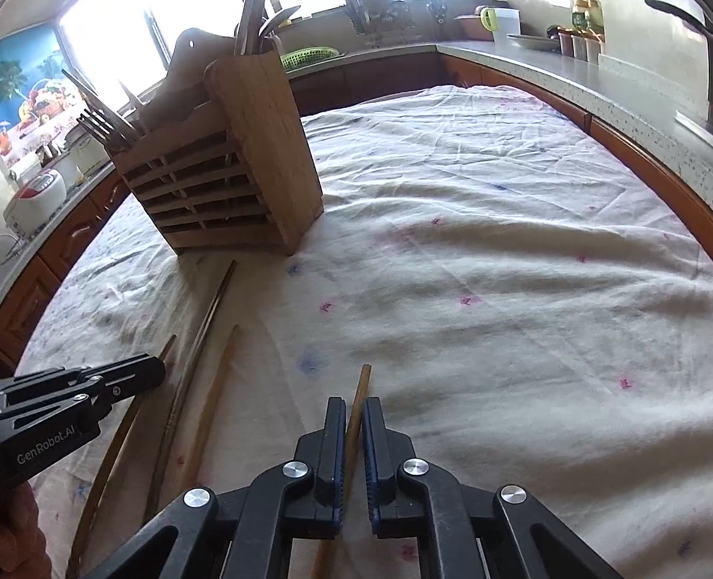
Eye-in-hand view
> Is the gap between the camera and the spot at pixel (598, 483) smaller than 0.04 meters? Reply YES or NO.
NO
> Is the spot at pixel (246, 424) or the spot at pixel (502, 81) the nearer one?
The spot at pixel (246, 424) is the nearer one.
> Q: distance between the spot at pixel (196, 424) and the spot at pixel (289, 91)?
Approximately 0.212 meters.
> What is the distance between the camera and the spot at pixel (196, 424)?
I'd say 0.138 meters.
